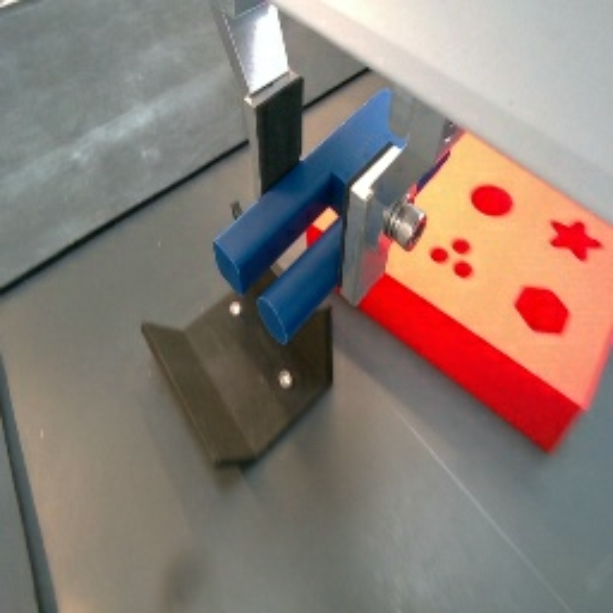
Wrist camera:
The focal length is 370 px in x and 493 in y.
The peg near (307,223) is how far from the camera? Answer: approximately 0.157 m
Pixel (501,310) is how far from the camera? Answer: approximately 0.266 m
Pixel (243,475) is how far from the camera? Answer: approximately 0.273 m
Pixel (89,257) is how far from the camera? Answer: approximately 0.410 m
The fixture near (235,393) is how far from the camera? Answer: approximately 0.300 m
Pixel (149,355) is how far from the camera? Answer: approximately 0.336 m
